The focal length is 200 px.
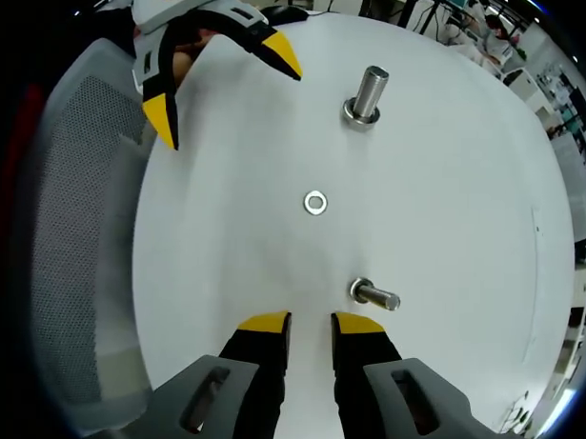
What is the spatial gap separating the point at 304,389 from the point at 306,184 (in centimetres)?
17.6

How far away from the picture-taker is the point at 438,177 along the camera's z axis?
0.164m

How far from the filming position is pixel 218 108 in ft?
0.607

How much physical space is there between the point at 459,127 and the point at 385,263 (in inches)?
8.76

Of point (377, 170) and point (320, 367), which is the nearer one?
point (320, 367)

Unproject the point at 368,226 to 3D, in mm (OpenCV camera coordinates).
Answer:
(61, 5, 155)

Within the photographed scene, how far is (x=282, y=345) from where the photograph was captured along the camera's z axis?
7.3 cm

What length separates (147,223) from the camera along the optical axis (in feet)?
0.523

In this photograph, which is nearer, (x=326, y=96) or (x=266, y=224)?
(x=266, y=224)

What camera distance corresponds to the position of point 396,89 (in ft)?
0.626

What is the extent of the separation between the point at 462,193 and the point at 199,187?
266 mm

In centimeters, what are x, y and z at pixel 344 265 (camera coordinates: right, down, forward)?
(3.9, 3.5, 14.9)

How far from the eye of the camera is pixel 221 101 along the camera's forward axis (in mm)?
187

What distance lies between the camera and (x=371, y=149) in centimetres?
17.0

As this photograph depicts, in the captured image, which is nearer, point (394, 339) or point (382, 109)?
point (394, 339)

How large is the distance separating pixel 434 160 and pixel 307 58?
202 mm

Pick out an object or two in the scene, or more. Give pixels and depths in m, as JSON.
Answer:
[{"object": "large upright bolt", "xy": [370, 93], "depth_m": 0.132}, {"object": "small upright bolt", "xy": [373, 297], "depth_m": 0.110}]

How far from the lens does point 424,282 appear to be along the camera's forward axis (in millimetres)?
143
